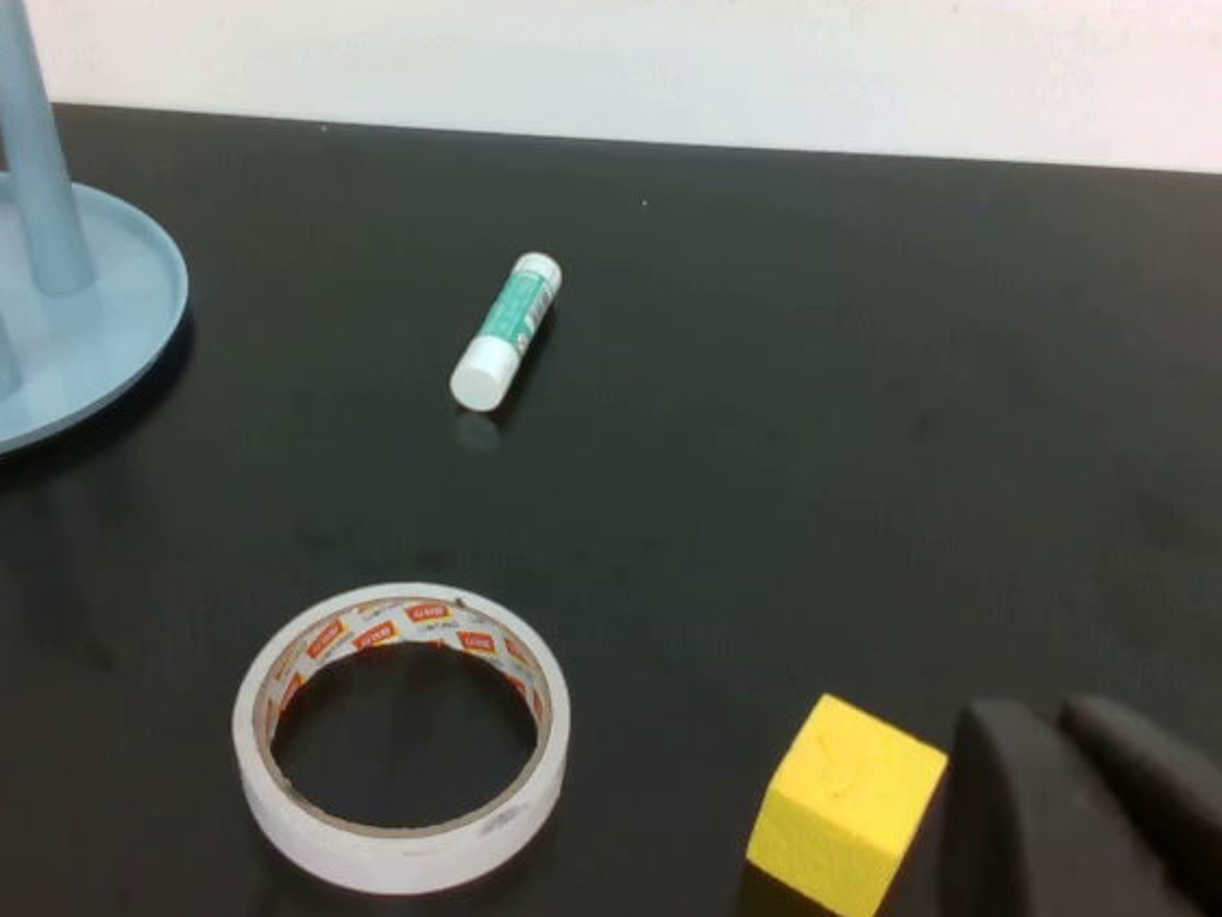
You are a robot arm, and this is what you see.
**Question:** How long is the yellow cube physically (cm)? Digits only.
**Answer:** 5

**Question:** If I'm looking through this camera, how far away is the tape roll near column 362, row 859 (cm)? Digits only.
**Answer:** 35

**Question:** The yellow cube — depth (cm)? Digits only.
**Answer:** 34

